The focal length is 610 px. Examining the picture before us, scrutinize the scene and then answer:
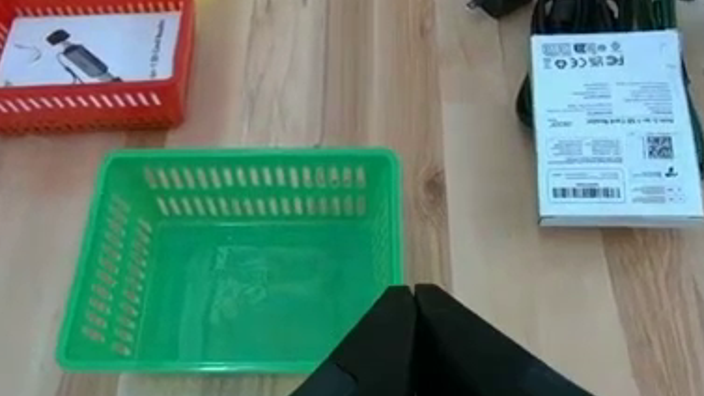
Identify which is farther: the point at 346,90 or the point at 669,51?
the point at 346,90

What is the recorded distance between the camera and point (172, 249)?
0.345 meters

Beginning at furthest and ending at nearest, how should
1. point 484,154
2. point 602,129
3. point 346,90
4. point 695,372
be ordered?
point 346,90 → point 484,154 → point 602,129 → point 695,372

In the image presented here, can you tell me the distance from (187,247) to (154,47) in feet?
0.439

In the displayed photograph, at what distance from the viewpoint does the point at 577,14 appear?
15.74 inches

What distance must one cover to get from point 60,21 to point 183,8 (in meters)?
0.115

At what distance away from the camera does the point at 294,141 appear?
0.383m

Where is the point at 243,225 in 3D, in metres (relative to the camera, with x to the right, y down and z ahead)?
(-0.063, 0.016, 0.352)

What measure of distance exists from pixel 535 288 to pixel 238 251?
0.548 feet

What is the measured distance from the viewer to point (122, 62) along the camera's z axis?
38.7 centimetres

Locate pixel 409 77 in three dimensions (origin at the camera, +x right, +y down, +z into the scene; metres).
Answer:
(0.039, -0.081, 0.407)

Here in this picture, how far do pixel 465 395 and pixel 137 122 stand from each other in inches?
13.71

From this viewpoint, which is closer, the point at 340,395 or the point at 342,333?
the point at 340,395

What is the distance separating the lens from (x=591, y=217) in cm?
32.2

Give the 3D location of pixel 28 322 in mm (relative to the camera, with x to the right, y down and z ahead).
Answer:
(-176, 68, 329)

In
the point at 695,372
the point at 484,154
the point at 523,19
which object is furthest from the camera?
the point at 523,19

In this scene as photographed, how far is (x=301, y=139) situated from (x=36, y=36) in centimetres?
19.2

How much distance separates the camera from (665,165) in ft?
1.061

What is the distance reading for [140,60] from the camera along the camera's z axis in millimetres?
384

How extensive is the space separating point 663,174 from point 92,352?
303mm

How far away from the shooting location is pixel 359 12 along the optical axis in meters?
0.438

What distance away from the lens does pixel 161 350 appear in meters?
0.317

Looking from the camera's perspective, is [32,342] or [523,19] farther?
[523,19]
